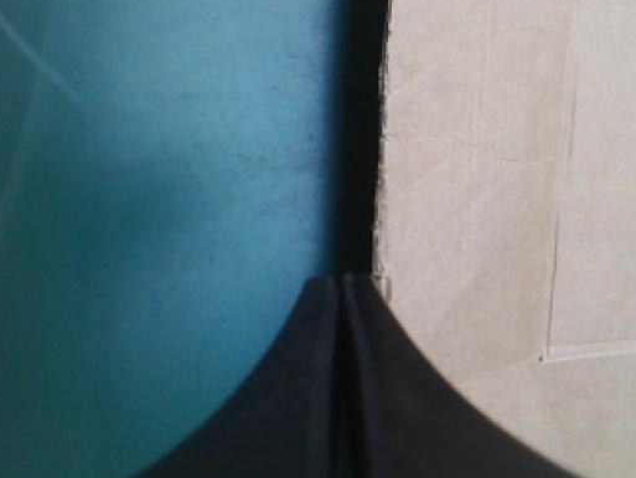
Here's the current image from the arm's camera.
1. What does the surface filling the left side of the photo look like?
It is a mostly plain blue-green surface with a few faint pale streaks.
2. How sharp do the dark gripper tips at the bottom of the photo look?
Blurry and out of focus
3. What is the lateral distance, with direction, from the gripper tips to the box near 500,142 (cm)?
For the fingers to line up with the box near 500,142, the hand should shift 6.5cm right.
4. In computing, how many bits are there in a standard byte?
A standard byte has eight bits.
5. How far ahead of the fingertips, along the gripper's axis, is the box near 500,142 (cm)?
The fingertips would come level with the box near 500,142 after a forward move of 12.8cm.
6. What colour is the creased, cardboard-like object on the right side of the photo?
Light beige
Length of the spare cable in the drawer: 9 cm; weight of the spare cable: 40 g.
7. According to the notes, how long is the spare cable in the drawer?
The spare cable is 9 cm long.
